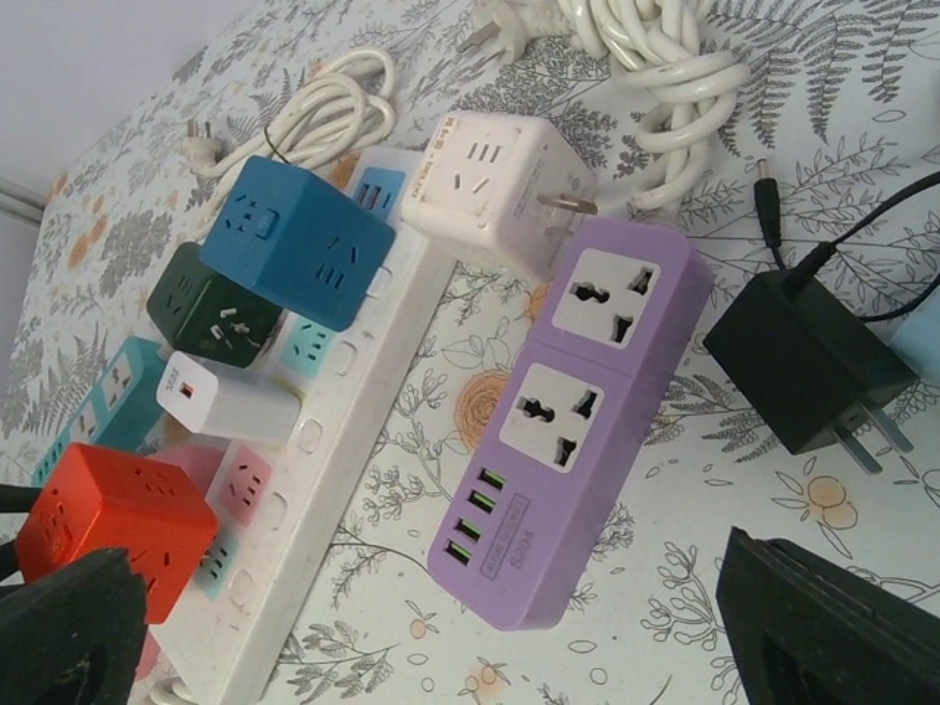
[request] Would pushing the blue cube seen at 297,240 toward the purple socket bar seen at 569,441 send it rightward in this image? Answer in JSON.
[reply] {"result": "yes"}
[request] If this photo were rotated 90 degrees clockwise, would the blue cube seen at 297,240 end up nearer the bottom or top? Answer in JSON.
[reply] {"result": "top"}
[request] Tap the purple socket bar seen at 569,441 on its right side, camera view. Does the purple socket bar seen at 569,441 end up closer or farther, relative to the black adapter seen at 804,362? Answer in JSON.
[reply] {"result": "farther"}
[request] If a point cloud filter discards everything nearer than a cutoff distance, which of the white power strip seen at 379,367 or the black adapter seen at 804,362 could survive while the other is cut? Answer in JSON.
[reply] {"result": "the white power strip"}
